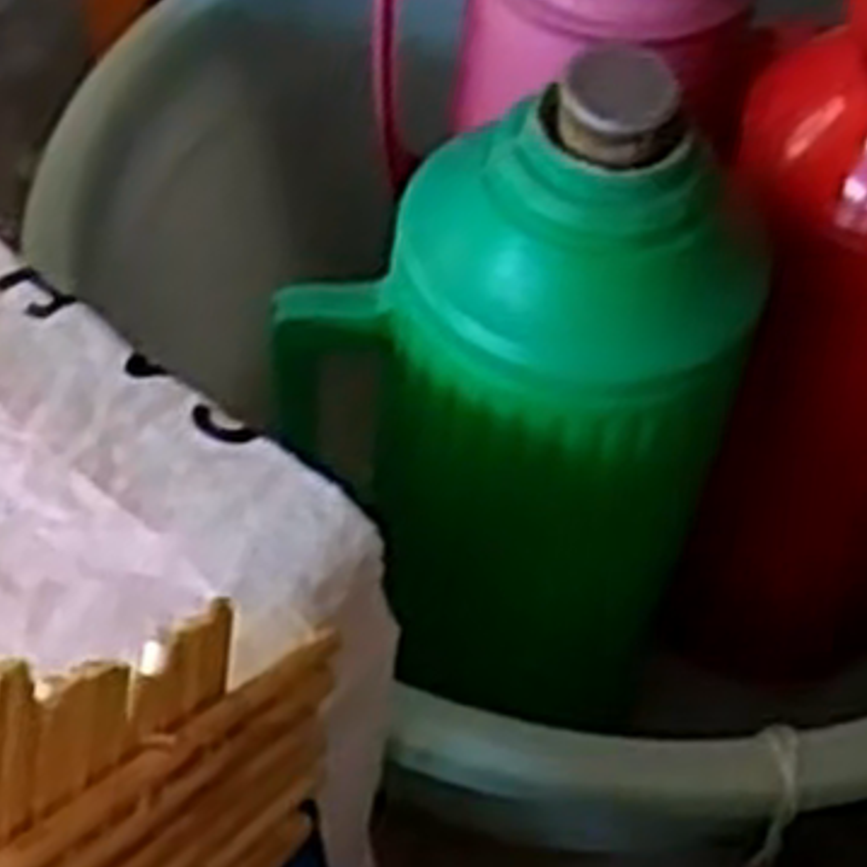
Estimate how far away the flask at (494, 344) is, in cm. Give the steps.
Opposite edges: (597, 46), (597, 728)
Actual size ≈ 24.7 cm
Size in pixels = 728 - 46 = 682 px
Focal length ≈ 1920 px
Distance from the camera = focal length · actual size / size in pixels = 1920 · 24.7 / 682 = 69.5 cm
